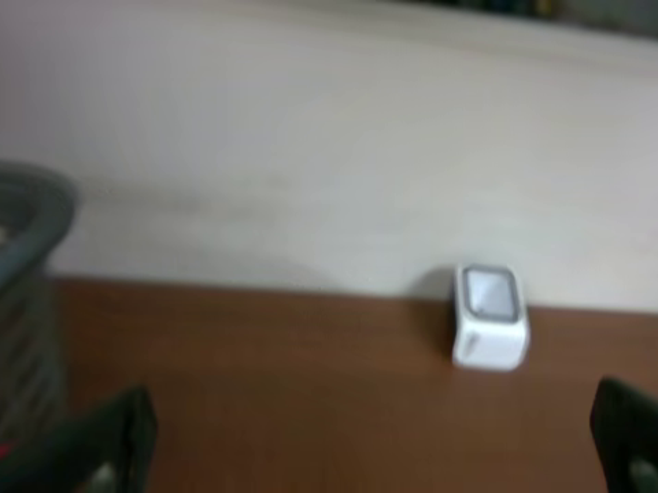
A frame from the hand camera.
> To grab the grey basket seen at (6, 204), do I steer left or right?
left
> Approach-axis distance from fingertips to the grey basket, please. (Unit: inches)
7.6
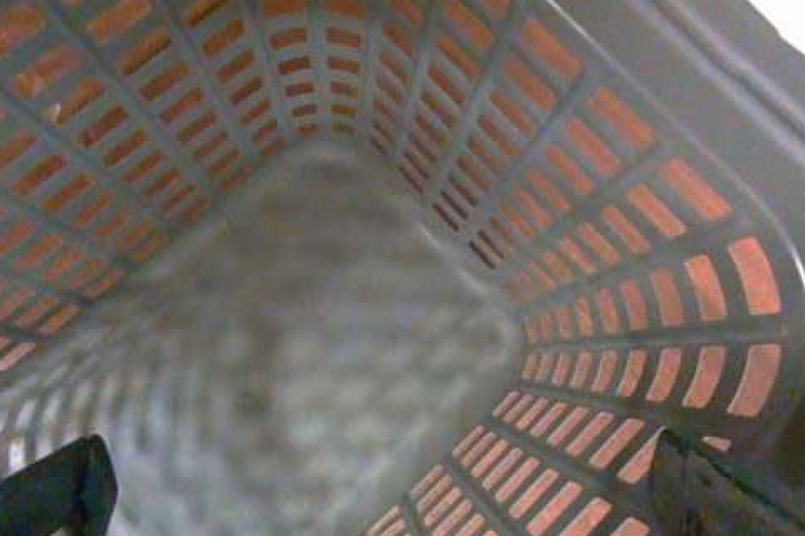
> To grab the grey basket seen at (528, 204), do I steer left or right?
right
> Approach-axis distance from fingertips to the grey basket, please. (Unit: inches)
7.6
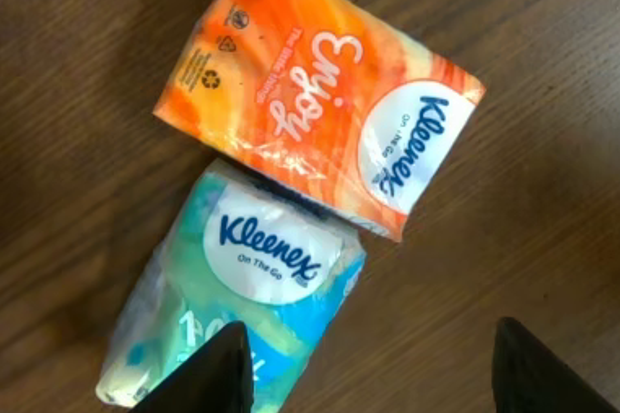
> To grab the orange packet, do I steer left or right?
left
> Approach-axis distance from fingertips to the orange packet, please. (Unit: inches)
2.4
